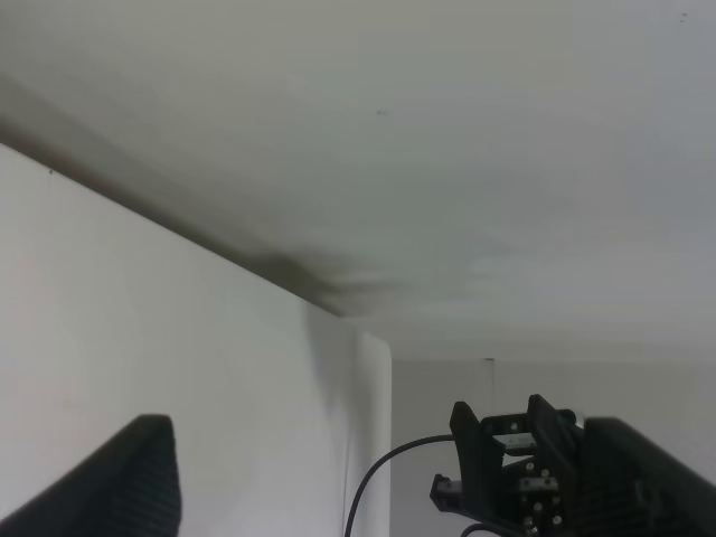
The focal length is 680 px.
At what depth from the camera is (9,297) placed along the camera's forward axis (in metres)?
0.27

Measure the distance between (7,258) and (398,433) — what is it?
1.06m

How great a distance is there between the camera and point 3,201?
0.907ft

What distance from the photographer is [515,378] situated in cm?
122.2

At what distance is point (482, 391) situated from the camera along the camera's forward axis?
4.073 ft

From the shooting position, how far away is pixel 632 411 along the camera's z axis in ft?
3.75

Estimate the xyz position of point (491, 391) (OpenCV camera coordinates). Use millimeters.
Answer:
(231, 216, 1234)

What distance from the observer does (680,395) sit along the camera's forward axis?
1.13 m

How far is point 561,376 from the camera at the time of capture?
1.20 meters

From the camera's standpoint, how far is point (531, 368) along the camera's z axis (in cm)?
121.7

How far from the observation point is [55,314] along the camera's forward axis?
0.30 m

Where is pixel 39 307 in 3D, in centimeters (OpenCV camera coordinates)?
(-13.7, 1.5, 29.0)

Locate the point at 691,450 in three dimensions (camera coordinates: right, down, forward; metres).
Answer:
(0.525, 0.285, 1.097)
